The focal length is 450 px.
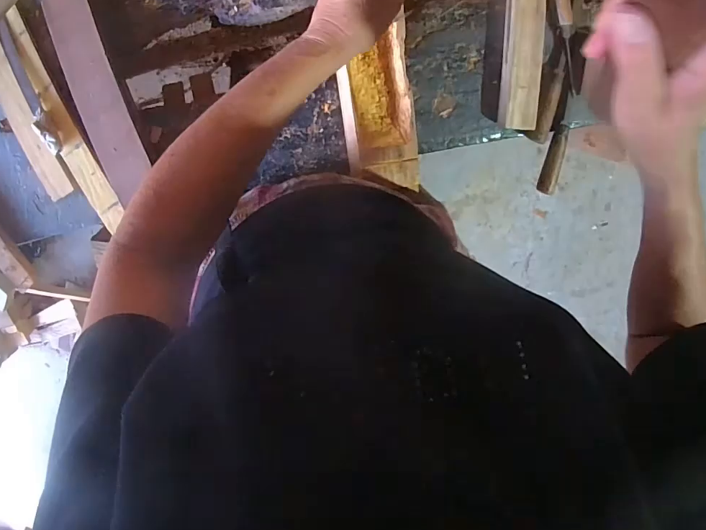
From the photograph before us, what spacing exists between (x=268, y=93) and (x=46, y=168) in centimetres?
45.2

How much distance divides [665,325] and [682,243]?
8.4 cm

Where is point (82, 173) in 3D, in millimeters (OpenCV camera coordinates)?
(-388, -118, 539)

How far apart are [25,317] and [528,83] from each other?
174.3 centimetres

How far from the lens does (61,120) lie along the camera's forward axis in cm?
50.1

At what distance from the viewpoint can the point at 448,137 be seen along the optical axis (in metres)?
0.581

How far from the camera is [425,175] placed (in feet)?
4.230

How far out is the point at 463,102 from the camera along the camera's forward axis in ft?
1.837

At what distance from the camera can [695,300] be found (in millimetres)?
262

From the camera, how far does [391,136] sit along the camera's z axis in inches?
21.11

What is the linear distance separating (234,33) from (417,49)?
1.073 feet

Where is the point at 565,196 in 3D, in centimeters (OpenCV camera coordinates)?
(72.7, -22.1, 138.6)

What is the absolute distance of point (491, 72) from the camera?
545mm

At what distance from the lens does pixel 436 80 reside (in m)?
0.547

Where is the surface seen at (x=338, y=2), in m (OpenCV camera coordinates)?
(-0.013, -0.195, 0.289)

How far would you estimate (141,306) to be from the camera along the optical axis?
0.804 feet
